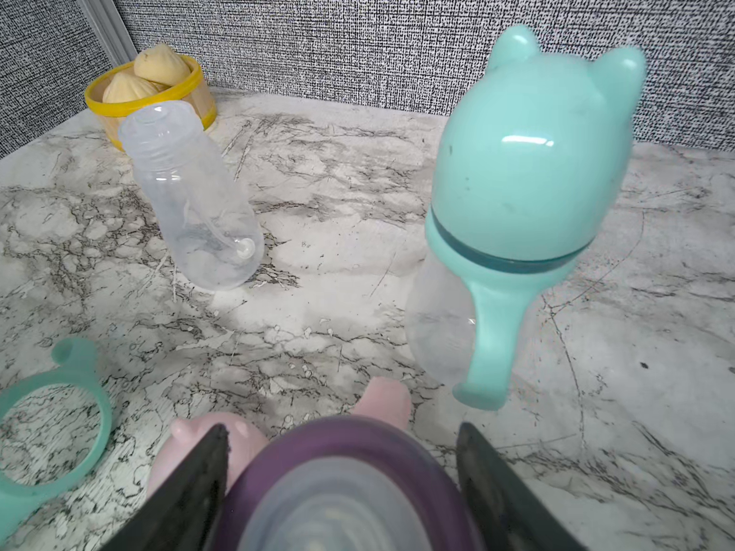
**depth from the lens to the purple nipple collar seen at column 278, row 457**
Around 0.076 metres.

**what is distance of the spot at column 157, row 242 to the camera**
Around 0.331 metres.

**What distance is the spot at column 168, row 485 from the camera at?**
Around 0.064 metres.

